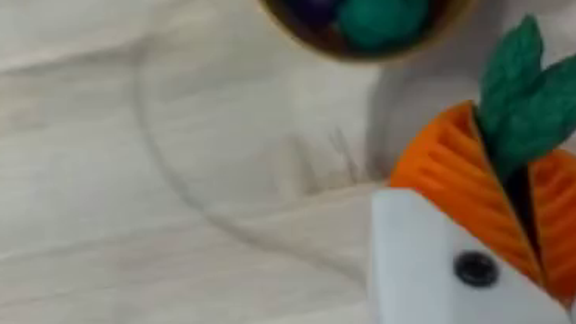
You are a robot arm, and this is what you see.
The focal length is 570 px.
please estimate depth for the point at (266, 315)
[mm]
Along the camera's viewing axis, the point at (266, 315) is 441mm out.
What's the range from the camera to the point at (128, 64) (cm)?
The point at (128, 64) sits 44.1cm from the camera.
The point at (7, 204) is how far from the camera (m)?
From the lens, the point at (7, 204) is about 0.473m away.
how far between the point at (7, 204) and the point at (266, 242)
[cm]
distance from the point at (7, 204) to the point at (266, 242) is roughly 20.9cm
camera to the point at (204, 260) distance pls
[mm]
From the viewpoint of this photo, the point at (204, 260) is 444mm away.
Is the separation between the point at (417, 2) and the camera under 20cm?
Nope
